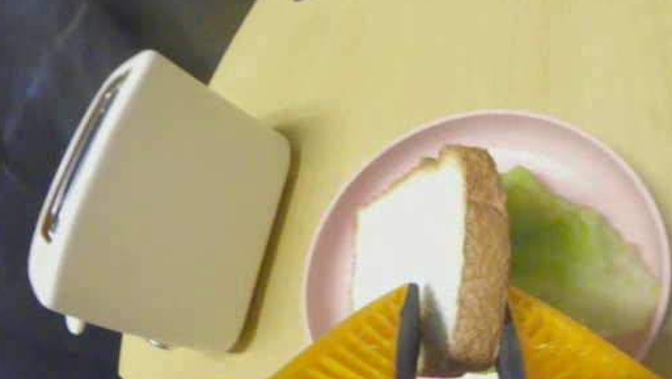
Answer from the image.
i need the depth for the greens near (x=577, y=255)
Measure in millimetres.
183 mm

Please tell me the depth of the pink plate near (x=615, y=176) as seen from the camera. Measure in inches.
7.3 in

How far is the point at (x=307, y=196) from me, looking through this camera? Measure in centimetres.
35.6 cm

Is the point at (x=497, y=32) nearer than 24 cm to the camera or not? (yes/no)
no

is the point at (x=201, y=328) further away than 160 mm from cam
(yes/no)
yes

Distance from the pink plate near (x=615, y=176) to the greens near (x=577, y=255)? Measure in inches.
2.0 in

